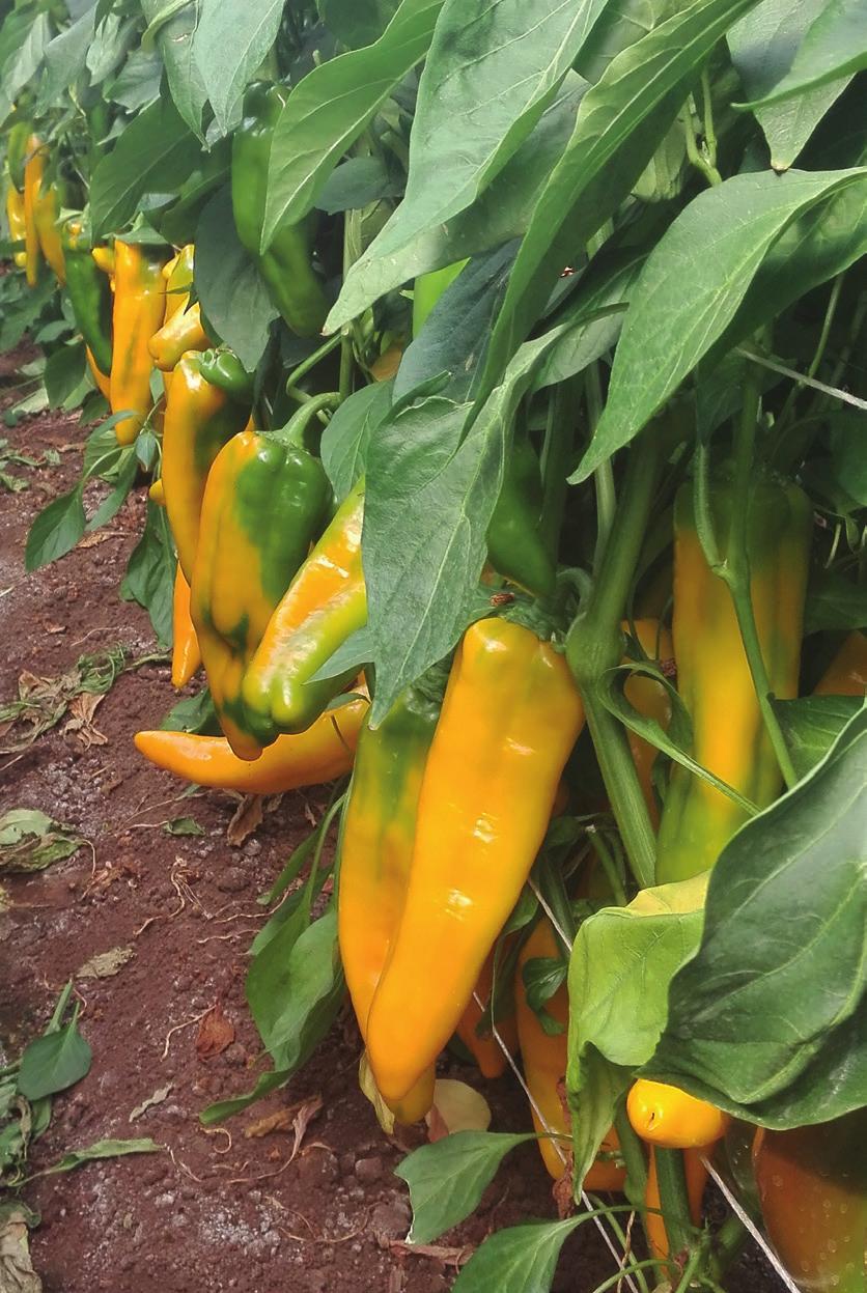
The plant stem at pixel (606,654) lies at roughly 67.9 cm from the camera.
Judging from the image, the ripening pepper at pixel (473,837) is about 22.2 cm long.
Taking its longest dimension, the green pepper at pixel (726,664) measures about 16.4 cm.
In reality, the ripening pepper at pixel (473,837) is 5.6 cm wide.
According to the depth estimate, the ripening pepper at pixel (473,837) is 73.6 cm from the camera.
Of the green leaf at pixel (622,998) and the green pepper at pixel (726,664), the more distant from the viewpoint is the green pepper.
